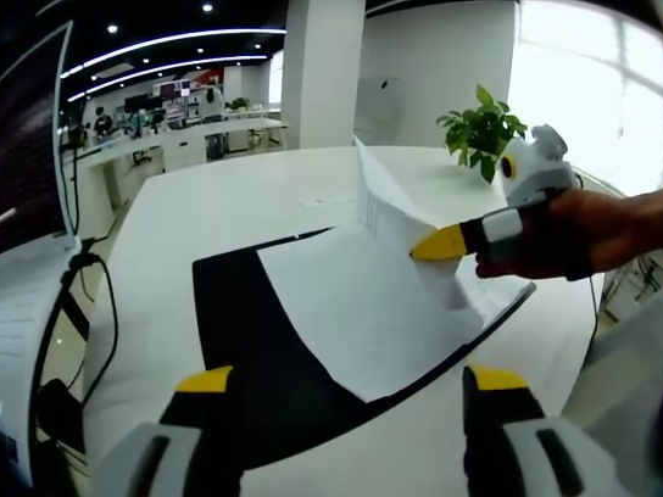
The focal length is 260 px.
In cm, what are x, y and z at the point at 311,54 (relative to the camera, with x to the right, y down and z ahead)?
(-26.2, -210.5, 220.3)

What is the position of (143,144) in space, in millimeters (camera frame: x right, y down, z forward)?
(-1838, -1002, 1838)

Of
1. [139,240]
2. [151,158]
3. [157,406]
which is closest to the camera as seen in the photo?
[157,406]

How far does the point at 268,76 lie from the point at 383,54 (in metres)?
4.692

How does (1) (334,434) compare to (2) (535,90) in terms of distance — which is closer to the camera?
(1) (334,434)

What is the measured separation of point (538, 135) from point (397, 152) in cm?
108.5

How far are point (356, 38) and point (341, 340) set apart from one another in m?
3.279

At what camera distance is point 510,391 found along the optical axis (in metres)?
0.067

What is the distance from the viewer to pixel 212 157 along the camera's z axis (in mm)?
4010

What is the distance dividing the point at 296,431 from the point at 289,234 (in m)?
0.335

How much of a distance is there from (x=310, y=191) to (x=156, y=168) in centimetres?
471.8

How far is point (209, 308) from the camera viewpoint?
0.299 metres

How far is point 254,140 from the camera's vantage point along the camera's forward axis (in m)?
4.748

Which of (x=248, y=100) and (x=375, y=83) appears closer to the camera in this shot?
(x=375, y=83)

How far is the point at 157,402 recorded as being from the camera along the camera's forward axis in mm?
181

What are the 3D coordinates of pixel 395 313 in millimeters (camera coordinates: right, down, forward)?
(77, 79, 297)

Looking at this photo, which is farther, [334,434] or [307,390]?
[307,390]

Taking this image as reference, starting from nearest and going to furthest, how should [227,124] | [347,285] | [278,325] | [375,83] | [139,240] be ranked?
[278,325] < [347,285] < [139,240] < [227,124] < [375,83]

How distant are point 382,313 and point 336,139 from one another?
3.021 meters

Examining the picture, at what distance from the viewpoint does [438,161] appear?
3.619 ft

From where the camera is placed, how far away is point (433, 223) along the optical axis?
52.1 cm

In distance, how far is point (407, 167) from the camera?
93.4cm

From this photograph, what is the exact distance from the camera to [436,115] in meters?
2.498
